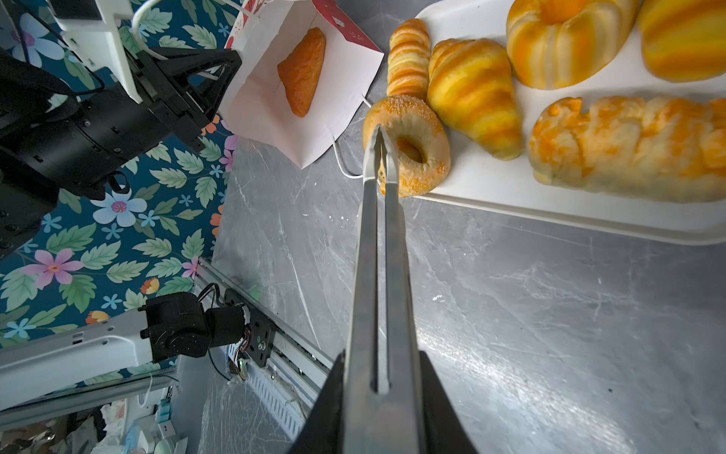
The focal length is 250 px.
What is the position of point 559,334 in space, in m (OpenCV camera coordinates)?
(0.143, 0.086, 0.203)

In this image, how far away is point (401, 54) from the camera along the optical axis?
0.30 meters

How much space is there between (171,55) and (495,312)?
38.6cm

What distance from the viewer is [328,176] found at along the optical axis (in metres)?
0.41

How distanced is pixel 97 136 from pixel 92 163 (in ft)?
0.08

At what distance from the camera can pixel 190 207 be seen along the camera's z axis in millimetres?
672

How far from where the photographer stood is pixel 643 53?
0.18m

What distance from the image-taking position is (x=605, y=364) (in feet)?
0.60

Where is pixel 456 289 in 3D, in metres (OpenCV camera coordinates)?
(0.078, 0.067, 0.258)

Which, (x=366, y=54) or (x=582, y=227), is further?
(x=366, y=54)

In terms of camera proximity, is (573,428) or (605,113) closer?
(605,113)

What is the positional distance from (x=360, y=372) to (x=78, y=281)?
79.8 centimetres

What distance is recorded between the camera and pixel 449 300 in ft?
0.86

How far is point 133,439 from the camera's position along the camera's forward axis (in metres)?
0.63

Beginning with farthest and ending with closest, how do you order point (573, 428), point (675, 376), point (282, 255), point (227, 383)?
1. point (227, 383)
2. point (282, 255)
3. point (573, 428)
4. point (675, 376)

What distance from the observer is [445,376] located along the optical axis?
0.25m

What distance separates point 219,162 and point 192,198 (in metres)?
0.11

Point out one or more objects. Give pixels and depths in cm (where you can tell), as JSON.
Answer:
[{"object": "tray", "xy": [550, 212], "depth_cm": 21.6}, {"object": "ring bun", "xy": [562, 43]}, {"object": "doughnut", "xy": [428, 133], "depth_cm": 24.5}, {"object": "striped roll", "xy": [684, 35]}, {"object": "paper bag", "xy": [259, 98]}, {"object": "ribbed loaf", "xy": [408, 55], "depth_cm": 29.2}]
